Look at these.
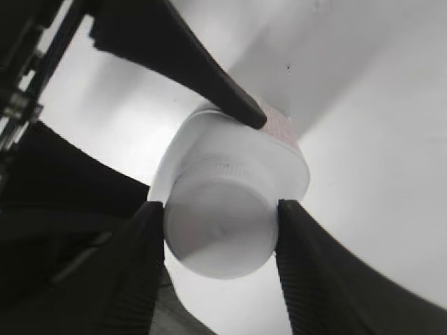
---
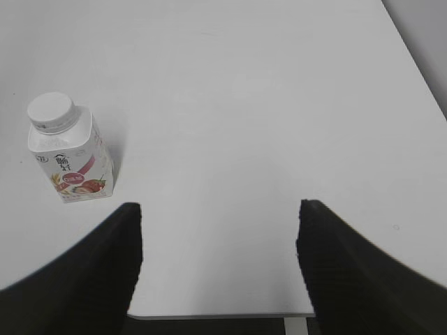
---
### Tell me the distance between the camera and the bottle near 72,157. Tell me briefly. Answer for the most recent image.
Its depth is about 12.5 in.

